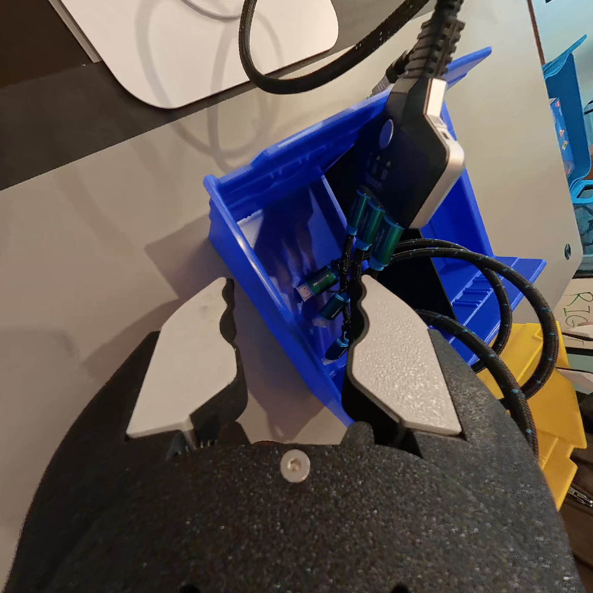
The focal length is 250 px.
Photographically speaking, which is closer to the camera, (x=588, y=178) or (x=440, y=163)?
(x=440, y=163)

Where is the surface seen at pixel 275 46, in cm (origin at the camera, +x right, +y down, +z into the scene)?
(-1.9, -22.5, 22.3)

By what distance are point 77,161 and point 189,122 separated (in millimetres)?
83

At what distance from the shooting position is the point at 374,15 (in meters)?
0.280

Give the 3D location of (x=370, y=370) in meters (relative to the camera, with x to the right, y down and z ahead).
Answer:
(0.022, 0.022, 0.074)

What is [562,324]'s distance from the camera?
0.767m

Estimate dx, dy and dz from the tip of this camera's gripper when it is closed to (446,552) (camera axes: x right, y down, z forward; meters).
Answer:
(0.024, 0.050, -0.105)

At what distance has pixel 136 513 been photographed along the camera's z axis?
4.3cm

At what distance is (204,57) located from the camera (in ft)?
0.648

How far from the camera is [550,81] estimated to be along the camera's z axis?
829 mm

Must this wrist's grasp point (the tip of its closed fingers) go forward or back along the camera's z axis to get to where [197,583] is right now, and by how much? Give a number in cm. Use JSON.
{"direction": "back", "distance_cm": 10.7}

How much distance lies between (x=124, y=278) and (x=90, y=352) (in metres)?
0.056

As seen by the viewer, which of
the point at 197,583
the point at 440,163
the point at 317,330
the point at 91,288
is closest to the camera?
the point at 197,583

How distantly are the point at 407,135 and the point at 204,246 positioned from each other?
15.9 cm

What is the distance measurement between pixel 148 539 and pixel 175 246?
187 mm

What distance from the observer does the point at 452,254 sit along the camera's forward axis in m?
0.162

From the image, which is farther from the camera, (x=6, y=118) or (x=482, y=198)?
(x=482, y=198)

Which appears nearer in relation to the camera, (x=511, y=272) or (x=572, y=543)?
(x=511, y=272)

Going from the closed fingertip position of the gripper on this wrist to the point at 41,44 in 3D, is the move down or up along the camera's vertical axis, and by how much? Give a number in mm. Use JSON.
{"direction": "up", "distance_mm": 149}

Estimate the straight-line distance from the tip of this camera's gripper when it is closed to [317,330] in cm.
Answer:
11.8

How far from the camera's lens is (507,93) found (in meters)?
0.413

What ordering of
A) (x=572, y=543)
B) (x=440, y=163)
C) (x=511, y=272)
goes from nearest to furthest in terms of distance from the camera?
(x=440, y=163) → (x=511, y=272) → (x=572, y=543)

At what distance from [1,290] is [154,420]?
174 millimetres

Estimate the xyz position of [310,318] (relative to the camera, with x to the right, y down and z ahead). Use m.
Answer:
(0.014, 0.022, 0.247)

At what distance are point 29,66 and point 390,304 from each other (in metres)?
0.257

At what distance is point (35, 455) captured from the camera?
16.1 cm

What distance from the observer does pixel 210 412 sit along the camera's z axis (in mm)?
64
